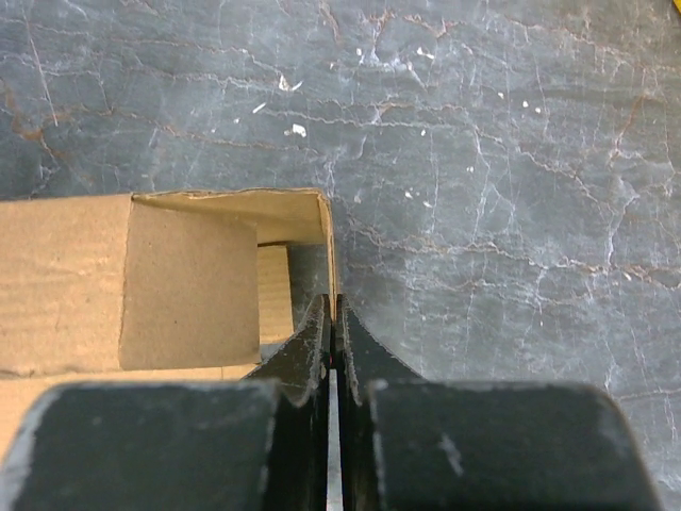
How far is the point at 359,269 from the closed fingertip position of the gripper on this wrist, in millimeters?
61

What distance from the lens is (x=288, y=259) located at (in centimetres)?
20.7

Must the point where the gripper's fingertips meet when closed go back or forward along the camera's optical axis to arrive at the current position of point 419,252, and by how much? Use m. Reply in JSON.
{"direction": "forward", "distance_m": 0.060}

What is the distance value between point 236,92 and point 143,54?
52mm

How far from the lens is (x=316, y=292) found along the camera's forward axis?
20.7 centimetres

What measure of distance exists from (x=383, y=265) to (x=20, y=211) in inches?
5.75

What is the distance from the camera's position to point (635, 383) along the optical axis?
208 millimetres

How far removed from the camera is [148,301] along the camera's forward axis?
12.0 cm

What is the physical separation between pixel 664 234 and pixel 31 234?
0.893ft

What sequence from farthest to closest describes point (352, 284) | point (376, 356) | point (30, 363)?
1. point (352, 284)
2. point (30, 363)
3. point (376, 356)

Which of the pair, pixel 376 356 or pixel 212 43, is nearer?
pixel 376 356

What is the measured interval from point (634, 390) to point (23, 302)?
0.261 metres

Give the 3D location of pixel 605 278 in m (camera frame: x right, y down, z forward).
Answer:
(0.136, 0.011, 0.210)

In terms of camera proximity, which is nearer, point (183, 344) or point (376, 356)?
point (376, 356)

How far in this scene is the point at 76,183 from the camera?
0.680 ft

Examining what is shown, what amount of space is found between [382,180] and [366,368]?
141 millimetres

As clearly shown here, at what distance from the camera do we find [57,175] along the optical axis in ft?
0.681

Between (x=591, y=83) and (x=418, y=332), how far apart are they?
0.517 ft

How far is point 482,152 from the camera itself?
0.212 metres

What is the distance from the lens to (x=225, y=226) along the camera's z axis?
141mm

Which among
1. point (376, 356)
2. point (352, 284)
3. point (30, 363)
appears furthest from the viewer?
point (352, 284)

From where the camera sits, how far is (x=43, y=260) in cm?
11.7

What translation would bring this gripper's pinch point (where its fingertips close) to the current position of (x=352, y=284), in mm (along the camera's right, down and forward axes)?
(9, -4, 58)

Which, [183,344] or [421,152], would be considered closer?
[183,344]

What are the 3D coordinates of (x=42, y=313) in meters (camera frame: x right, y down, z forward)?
(-0.083, 0.016, 0.115)

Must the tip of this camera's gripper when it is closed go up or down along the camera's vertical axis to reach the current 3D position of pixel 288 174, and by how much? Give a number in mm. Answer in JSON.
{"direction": "up", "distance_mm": 59}

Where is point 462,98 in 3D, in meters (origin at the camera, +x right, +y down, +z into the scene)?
(0.064, -0.081, 0.213)
